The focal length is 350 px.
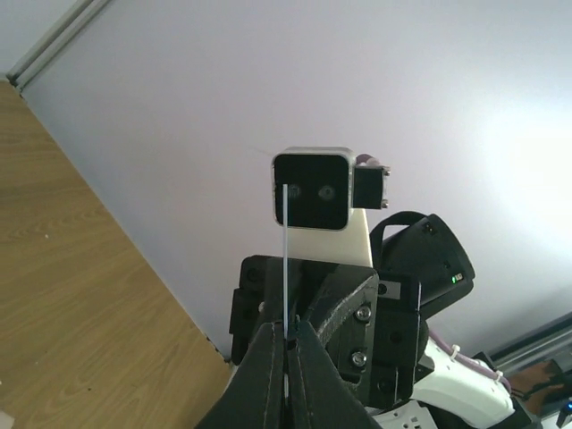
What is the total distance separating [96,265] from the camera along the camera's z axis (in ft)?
1.862

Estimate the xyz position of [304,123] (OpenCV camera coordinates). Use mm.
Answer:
(36, -171, 637)

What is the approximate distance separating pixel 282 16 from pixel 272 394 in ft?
2.173

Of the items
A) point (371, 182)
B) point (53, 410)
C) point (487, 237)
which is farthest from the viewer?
point (487, 237)

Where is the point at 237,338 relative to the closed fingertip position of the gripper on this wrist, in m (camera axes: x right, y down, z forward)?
(-0.028, 0.035, 0.107)

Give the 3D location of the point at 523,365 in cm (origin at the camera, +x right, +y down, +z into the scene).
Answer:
(44.7, 27.5, 64.9)

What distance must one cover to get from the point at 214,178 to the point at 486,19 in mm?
538

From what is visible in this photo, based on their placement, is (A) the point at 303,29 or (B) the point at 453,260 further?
(A) the point at 303,29

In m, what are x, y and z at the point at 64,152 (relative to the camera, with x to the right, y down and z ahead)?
(-0.446, -0.134, 0.704)

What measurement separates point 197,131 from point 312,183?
1.770 feet

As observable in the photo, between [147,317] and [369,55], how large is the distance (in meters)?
0.588

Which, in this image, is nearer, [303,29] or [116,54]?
[303,29]

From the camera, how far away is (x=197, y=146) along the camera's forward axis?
2.202 feet

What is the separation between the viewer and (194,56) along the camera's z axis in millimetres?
638

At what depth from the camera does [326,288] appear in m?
0.150

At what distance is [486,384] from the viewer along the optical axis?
1.252ft

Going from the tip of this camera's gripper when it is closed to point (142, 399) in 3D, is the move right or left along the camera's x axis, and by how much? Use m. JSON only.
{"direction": "left", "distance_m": 0.203}

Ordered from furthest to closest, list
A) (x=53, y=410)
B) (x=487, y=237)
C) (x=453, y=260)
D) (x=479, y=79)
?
1. (x=487, y=237)
2. (x=479, y=79)
3. (x=53, y=410)
4. (x=453, y=260)

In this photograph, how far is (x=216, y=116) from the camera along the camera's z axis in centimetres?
65.5

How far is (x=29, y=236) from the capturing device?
1.615 feet

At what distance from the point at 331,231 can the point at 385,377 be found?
0.251ft

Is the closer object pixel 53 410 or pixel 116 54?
pixel 53 410

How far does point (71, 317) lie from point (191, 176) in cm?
32.1

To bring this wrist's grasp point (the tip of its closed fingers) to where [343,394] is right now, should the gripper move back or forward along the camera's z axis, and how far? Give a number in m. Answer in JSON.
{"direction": "back", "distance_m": 0.037}

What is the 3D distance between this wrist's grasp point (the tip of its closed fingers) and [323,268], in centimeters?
8.6

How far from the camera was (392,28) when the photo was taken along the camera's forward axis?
58.4cm

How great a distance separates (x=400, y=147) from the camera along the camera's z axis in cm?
62.4
